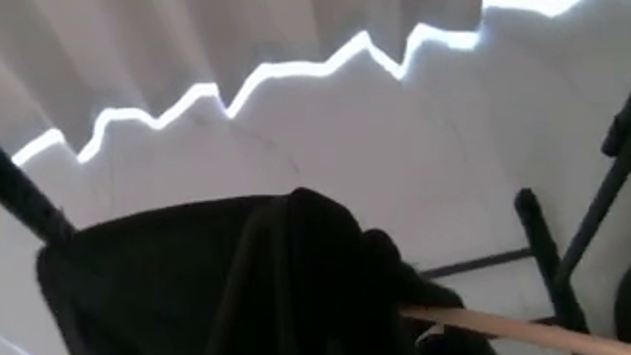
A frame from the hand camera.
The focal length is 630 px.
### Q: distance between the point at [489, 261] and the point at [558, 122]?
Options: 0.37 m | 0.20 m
0.37 m

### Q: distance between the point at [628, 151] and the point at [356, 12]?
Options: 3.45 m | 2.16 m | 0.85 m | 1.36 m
0.85 m

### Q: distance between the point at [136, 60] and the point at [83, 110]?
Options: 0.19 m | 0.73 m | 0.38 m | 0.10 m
0.19 m

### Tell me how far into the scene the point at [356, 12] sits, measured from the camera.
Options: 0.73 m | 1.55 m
1.55 m

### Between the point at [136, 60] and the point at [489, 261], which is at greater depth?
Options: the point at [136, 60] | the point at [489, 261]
the point at [136, 60]

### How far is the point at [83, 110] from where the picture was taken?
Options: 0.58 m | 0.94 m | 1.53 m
1.53 m

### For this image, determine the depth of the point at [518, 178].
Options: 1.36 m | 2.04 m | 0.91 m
1.36 m

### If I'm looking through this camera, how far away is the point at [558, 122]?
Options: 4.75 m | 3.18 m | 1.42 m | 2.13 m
1.42 m

